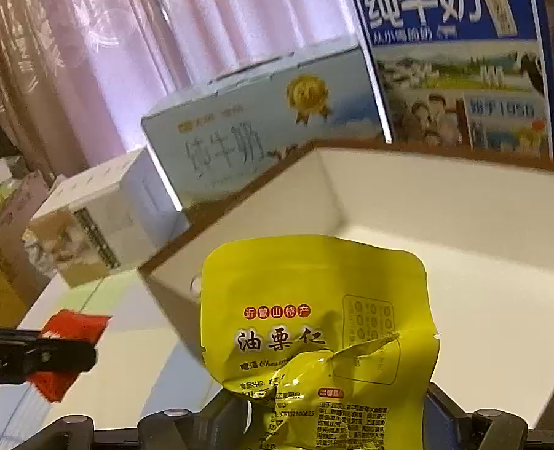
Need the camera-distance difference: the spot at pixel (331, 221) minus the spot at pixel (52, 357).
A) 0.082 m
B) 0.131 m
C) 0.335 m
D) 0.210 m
C
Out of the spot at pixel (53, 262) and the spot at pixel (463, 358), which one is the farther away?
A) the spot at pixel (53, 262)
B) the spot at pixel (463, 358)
A
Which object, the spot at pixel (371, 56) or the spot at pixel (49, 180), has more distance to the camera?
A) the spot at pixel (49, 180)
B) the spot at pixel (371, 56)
A
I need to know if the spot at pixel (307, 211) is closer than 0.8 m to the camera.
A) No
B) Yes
B
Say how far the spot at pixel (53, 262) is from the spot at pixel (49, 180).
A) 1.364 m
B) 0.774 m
A
